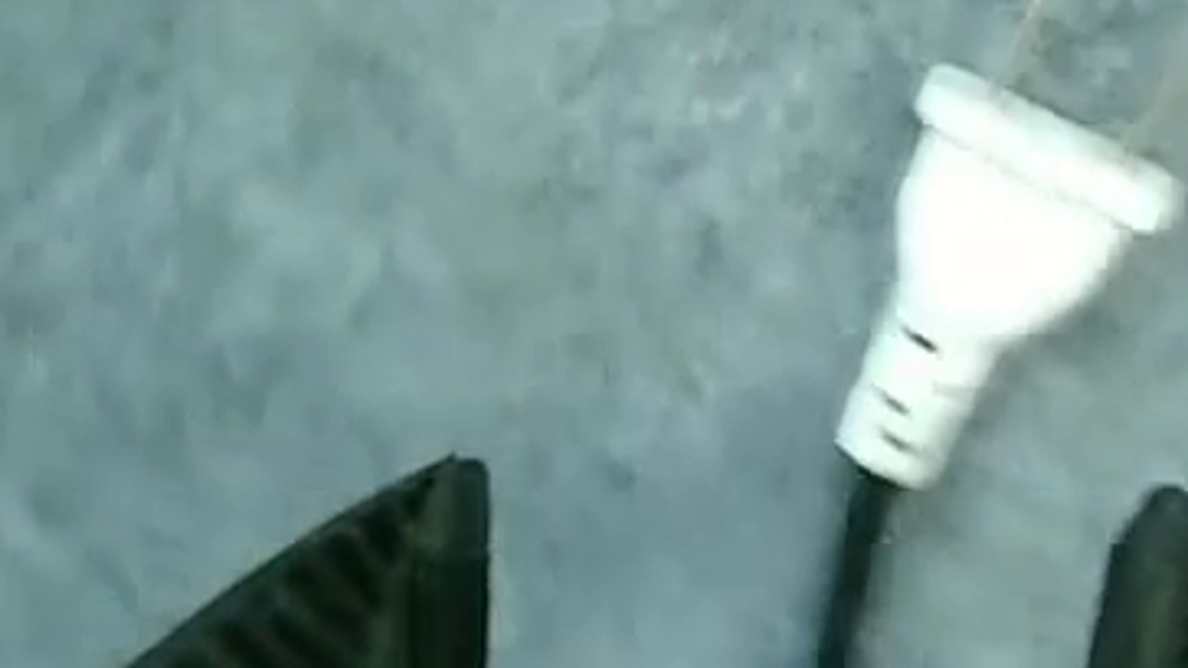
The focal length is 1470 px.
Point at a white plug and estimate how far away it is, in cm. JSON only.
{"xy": [1026, 204], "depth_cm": 13.6}
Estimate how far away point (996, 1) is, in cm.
13.9
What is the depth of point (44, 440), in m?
0.18
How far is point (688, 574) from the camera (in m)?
0.16
